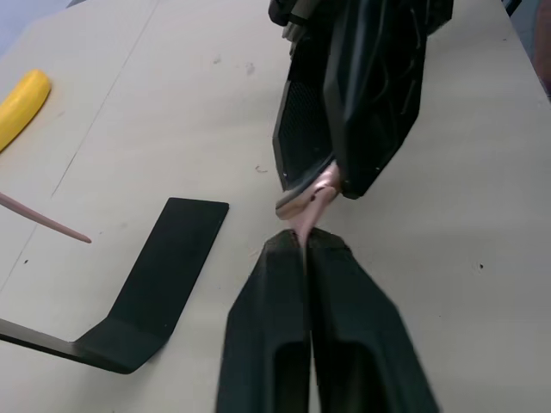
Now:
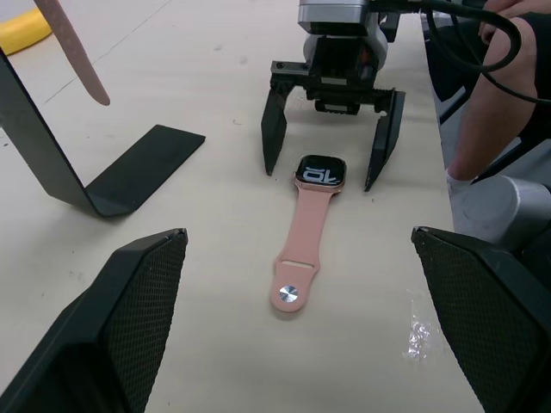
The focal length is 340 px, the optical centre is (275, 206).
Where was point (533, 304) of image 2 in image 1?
on the gripper
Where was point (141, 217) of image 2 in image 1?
[179, 346]
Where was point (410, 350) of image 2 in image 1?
out of view
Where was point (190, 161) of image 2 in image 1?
[218, 243]
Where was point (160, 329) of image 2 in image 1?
on the gripper
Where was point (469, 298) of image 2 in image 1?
on the gripper
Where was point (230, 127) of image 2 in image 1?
[254, 177]
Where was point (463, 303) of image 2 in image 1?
on the gripper
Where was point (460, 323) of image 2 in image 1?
on the gripper
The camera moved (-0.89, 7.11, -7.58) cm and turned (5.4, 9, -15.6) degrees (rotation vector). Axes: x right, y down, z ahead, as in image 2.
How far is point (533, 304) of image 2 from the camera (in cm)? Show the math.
Match in image 1: it moves with the camera, so can't triangulate
Depth: about 6.0 cm
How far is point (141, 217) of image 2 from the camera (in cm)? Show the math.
Match in image 1: (179, 346)
Lens distortion: small
Corrected for the turn = (179, 346) rotated by (-5.4, -9, 15.6) degrees = (69, 353)
Shift in y = 353 - 217 = 136 px
Pixels from centre = 353 - 206 = 147 px
Depth = (focal length * move down - pixels from centre * move ahead) / shift = (340 * 7.11 - 147 * (-7.58)) / 136 = (2417.4 - (-1114.26)) / 136 = 3531.66 / 136 = 26.0 cm
